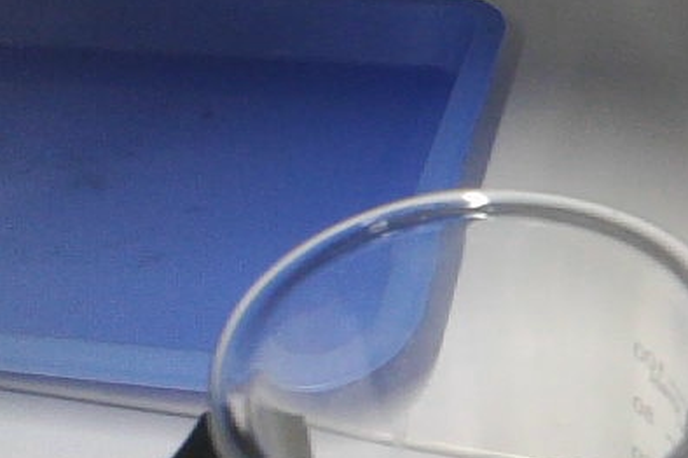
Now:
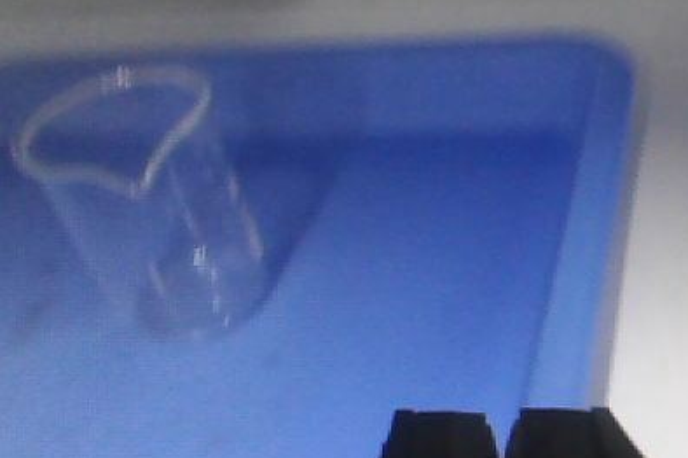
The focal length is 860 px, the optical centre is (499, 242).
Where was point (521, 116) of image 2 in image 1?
[413, 53]
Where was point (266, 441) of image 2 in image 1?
[189, 264]
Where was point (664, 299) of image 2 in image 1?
[509, 192]
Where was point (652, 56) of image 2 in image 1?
[526, 24]
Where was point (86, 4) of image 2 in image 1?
out of view
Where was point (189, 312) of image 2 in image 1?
[126, 172]
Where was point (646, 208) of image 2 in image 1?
[505, 131]
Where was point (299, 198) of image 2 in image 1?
[221, 100]
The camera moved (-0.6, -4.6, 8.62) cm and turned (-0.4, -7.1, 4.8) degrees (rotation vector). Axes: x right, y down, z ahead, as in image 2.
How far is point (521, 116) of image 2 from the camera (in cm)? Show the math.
In image 1: (413, 53)
Lens distortion: small
Corrected for the turn = (413, 53) rotated by (0.4, 7.1, -4.8) degrees = (504, 51)
Shift in y = 51 - 116 = -65 px
Pixels from centre = 51 - 242 = -191 px
Depth = (focal length · move down - pixels from centre · move ahead) / shift = (860 · (-4.6) - (-191) · 8.62) / (-65) = (-3956 - (-1646.42)) / (-65) = -2309.58 / (-65) = 35.5 cm
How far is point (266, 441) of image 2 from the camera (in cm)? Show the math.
In image 1: (189, 264)
Lens distortion: small
Corrected for the turn = (189, 264) rotated by (0.4, 7.1, -4.8) degrees = (307, 278)
Shift in y = 278 - 441 = -163 px
Pixels from centre = 278 - 242 = 36 px
Depth = (focal length · move down - pixels from centre · move ahead) / shift = (860 · (-4.6) - 36 · 8.62) / (-163) = (-3956 - 310.32) / (-163) = -4266.32 / (-163) = 26.2 cm
